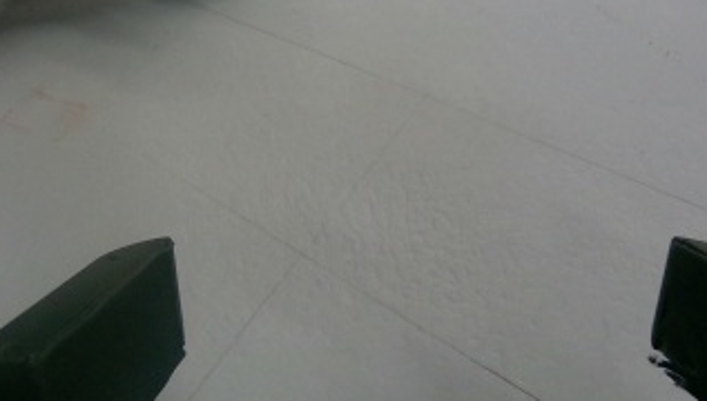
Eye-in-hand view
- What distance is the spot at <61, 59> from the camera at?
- 28.2 cm
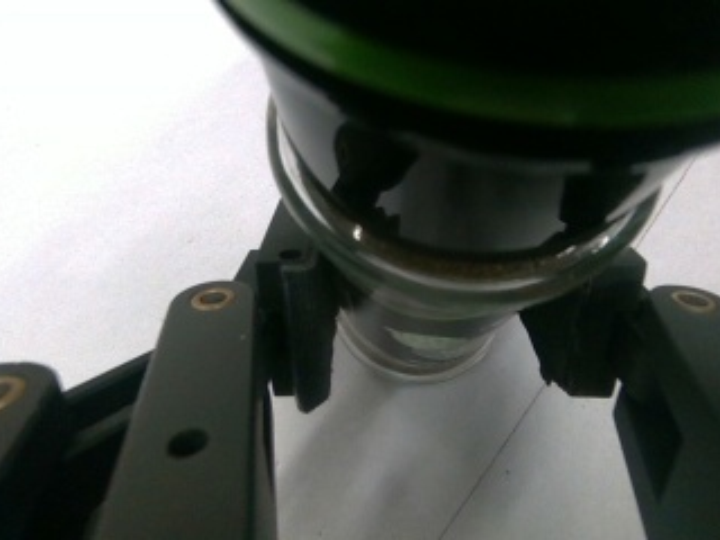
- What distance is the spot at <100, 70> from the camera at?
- 15.0 cm
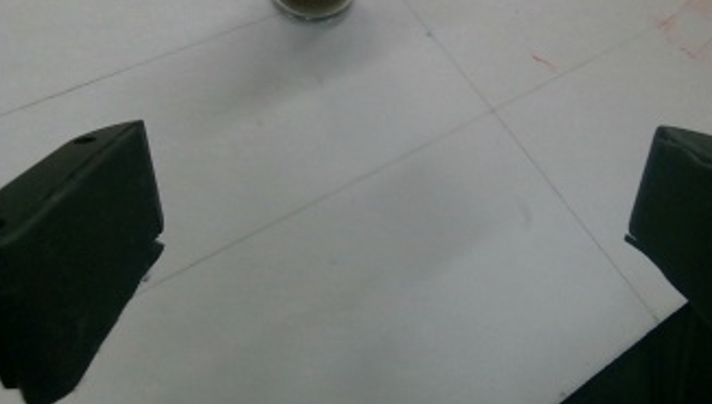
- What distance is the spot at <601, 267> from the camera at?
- 18.4 cm
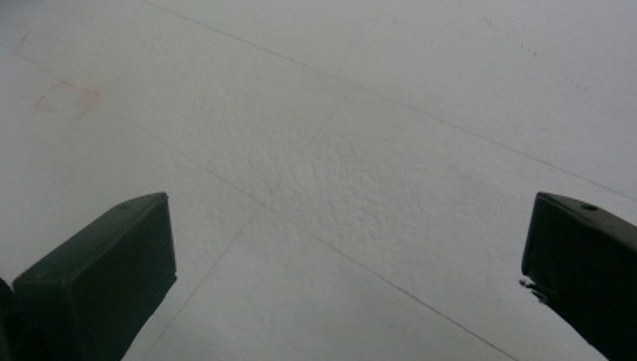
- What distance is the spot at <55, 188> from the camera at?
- 21.3 cm
